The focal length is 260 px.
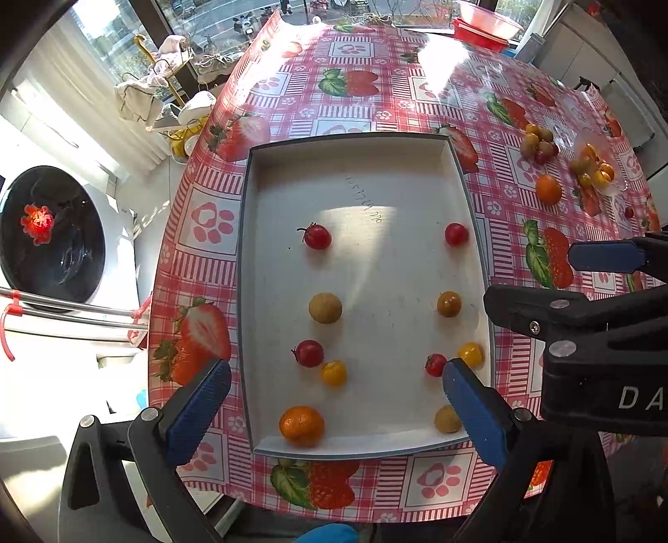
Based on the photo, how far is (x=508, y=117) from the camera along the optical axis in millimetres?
267

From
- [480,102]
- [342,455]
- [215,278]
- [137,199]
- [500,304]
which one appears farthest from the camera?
[137,199]

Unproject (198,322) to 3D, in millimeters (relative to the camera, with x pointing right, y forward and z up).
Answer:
(-135, 223, -37)

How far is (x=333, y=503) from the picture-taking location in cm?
19.0

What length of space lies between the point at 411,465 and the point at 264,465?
0.145 metres

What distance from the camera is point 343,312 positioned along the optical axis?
225 millimetres

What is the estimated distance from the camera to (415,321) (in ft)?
0.722

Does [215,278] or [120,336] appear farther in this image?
[120,336]

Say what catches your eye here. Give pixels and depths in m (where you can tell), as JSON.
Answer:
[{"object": "washing machine", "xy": [50, 238]}, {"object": "metal rail", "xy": [71, 307]}, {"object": "mandarin", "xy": [301, 425], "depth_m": 0.183}]

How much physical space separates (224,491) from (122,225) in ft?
3.612

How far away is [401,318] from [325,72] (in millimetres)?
374

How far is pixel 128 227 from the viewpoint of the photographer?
2.745 ft

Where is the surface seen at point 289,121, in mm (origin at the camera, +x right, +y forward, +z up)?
(-60, 277, 209)

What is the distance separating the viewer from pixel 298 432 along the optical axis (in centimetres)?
18.1

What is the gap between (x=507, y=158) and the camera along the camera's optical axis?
253 millimetres

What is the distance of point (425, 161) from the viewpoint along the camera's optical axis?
0.249 meters

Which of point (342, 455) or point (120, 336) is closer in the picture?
point (342, 455)

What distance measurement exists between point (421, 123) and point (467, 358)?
278 mm
